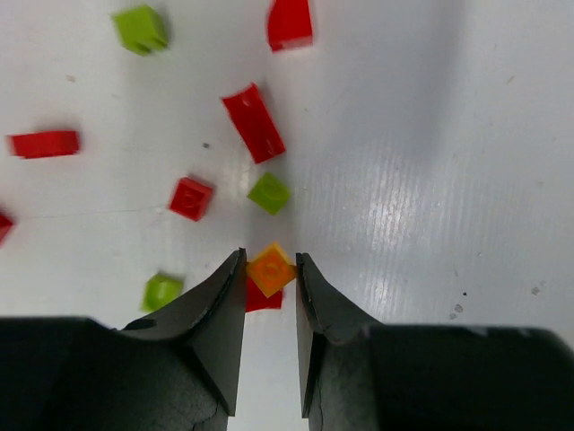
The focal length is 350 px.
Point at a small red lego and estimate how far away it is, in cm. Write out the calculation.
Position in the image: (249, 116)
Edge pixels: (239, 93), (271, 157)
Size in the image = sqrt((271 - 239)^2 + (157 - 93)^2) = 72 px
True size ≈ 3.2 cm
Depth = focal length * true size / size in the image = 350 * 3.2 / 72 = 15.6 cm
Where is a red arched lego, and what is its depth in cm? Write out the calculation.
Position in the image: (290, 27)
Edge pixels: (267, 26), (311, 26)
Size in the image = 311 - 267 = 44 px
True size ≈ 1.8 cm
Depth = focal length * true size / size in the image = 350 * 1.8 / 44 = 14.3 cm
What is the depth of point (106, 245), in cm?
18.3
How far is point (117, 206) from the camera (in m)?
0.18
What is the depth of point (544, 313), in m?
0.18
